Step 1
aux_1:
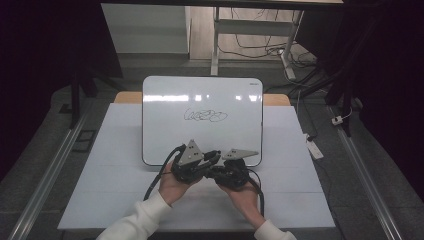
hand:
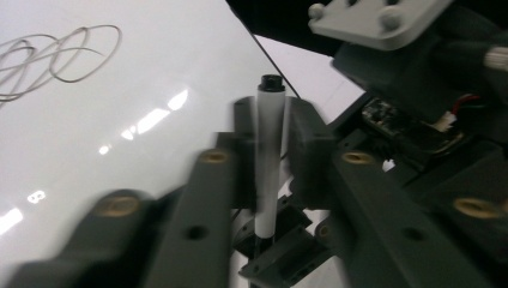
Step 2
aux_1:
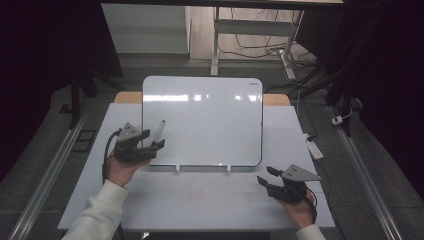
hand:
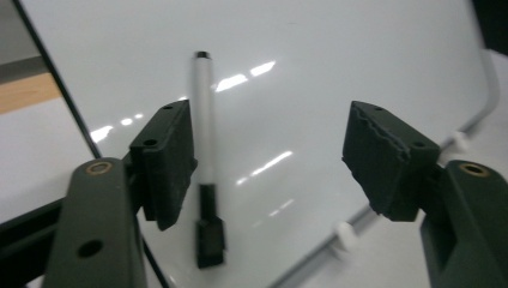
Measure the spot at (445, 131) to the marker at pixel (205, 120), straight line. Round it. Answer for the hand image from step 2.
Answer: 9in.
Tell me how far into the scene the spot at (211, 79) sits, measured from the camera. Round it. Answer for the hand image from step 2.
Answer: 6in.
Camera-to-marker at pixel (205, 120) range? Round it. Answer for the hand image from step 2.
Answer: 6in.
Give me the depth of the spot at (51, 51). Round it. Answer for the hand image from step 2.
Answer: 5in.
